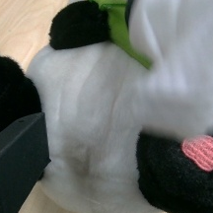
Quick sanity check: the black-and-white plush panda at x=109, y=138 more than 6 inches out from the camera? No
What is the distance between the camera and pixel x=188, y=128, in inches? 3.0
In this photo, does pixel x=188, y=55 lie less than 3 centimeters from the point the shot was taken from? No
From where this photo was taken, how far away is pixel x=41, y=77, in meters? 0.111
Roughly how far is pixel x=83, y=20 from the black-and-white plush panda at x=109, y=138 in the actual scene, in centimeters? 5.8
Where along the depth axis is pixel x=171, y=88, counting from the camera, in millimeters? 72
